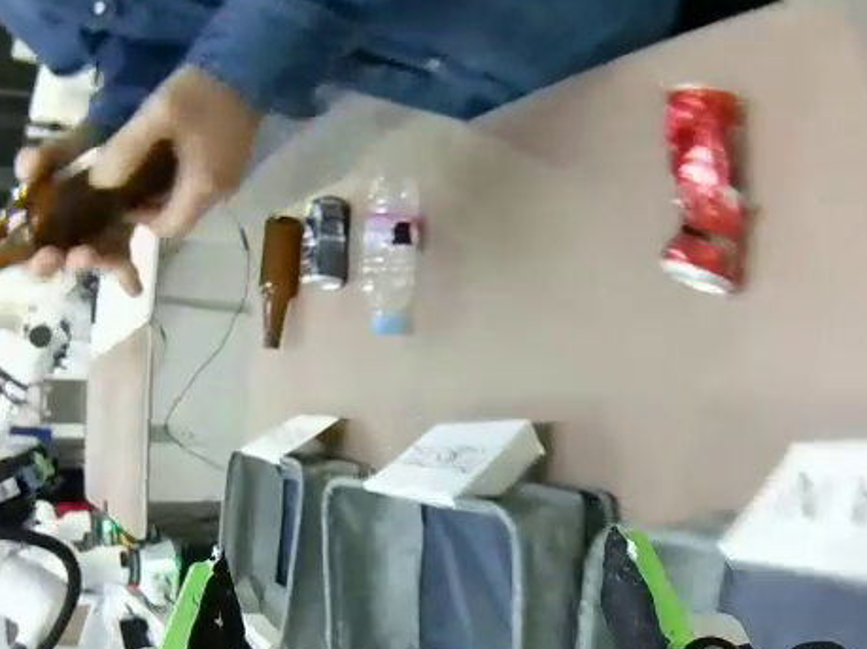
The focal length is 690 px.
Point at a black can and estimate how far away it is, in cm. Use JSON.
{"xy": [325, 227], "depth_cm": 84.3}
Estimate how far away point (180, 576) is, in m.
1.924
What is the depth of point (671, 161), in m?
0.410
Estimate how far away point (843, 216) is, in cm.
34.0
